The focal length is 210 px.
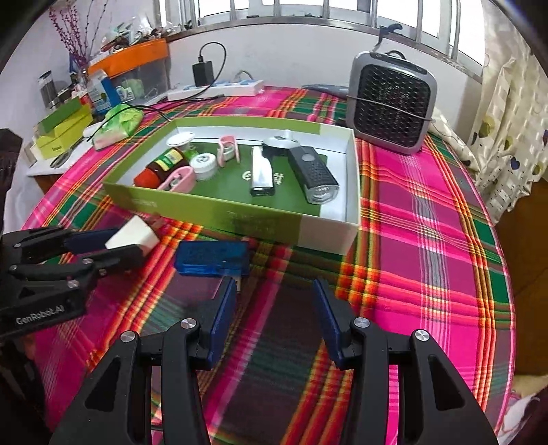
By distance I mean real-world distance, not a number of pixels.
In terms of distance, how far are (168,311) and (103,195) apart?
0.639 feet

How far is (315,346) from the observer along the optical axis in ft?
0.361

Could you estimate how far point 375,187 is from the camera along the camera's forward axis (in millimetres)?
195

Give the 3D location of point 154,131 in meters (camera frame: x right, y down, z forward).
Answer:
(-0.213, -0.177, 0.306)

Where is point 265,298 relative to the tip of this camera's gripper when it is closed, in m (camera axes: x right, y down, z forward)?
(-0.005, 0.008, 0.001)

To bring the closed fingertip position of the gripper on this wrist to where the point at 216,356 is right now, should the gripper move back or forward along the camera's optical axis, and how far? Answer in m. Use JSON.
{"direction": "back", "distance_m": 0.060}

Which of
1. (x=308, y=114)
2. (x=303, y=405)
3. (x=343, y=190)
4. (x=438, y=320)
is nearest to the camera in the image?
(x=303, y=405)

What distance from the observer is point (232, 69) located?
520mm

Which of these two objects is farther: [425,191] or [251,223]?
[425,191]

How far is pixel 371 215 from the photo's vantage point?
0.561 feet

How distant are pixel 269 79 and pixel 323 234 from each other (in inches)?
24.08

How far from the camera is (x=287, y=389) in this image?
94mm

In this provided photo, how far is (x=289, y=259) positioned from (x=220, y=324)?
0.076 m

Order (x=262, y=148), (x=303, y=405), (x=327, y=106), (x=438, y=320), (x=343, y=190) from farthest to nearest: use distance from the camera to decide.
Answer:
(x=327, y=106) > (x=262, y=148) > (x=343, y=190) > (x=438, y=320) > (x=303, y=405)

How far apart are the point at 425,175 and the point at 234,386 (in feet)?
0.977

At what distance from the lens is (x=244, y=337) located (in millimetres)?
115

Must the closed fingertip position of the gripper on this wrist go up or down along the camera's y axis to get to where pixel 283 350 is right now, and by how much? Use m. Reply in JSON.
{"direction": "down", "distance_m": 0.034}

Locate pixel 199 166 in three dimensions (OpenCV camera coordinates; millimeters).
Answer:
(-70, -61, 188)

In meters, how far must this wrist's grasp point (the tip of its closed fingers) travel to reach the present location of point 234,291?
0.030

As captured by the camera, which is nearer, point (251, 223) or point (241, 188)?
point (251, 223)

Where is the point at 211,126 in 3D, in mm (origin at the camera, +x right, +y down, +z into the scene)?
(-81, -136, 245)

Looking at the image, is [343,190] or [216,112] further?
[216,112]

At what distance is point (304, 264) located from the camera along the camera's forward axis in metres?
0.144

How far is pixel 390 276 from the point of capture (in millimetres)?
134

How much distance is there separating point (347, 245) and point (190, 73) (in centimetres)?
76.3

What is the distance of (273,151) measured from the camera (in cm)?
21.5

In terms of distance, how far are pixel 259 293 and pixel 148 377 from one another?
8.7 cm
